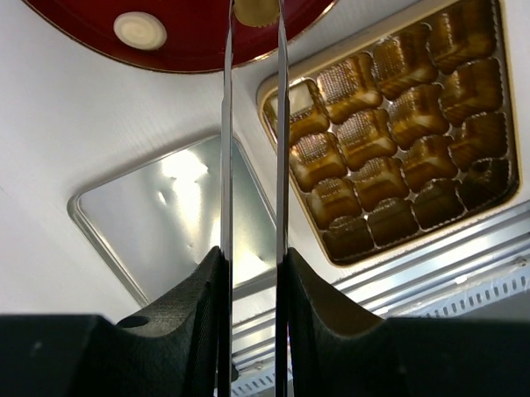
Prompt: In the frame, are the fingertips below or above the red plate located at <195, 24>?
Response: below

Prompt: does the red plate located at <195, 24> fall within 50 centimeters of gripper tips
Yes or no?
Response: yes

